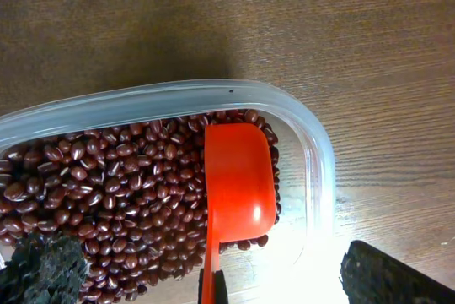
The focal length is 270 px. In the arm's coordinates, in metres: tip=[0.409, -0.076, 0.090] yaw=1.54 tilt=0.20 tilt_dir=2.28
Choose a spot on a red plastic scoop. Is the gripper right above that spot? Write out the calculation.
Red plastic scoop: pixel (239, 182)
Where the gripper would land: (202, 188)
Offset right in the image ≈ 0.016 m
Offset up in the image ≈ 0.011 m
Image right, in the arm's axes = (cos(yaw), sin(yaw)) = (cos(1.54), sin(1.54)) = (0.031, 1.000)
Image up, in the arm's axes = (-sin(yaw), cos(yaw)) = (-1.000, 0.031)
Move = offset right · image right + offset up · image up = 0.016 · (0.031, 1.000) + 0.011 · (-1.000, 0.031) = (-0.011, 0.016) m
Goal = tip + move = (0.409, -0.076) + (-0.011, 0.016) = (0.398, -0.060) m
Length of the move = √((-0.011)² + 0.016²) = 0.019 m
Lined up (within 0.02 m)? 0.019 < 0.02, so yes
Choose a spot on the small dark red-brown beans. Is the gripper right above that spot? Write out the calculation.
Small dark red-brown beans: pixel (109, 194)
Where the gripper would land: (202, 188)
Offset right in the image ≈ -0.044 m
Offset up in the image ≈ 0.004 m
Image right, in the arm's axes = (cos(yaw), sin(yaw)) = (cos(1.54), sin(1.54)) = (0.031, 1.000)
Image up, in the arm's axes = (-sin(yaw), cos(yaw)) = (-1.000, 0.031)
Move = offset right · image right + offset up · image up = -0.044 · (0.031, 1.000) + 0.004 · (-1.000, 0.031) = (-0.005, -0.044) m
Goal = tip + move = (0.409, -0.076) + (-0.005, -0.044) = (0.404, -0.120) m
Length of the move = √((-0.005)² + (-0.044)²) = 0.044 m
Lined up (within 0.02 m)? 0.044 ≥ 0.02, so no
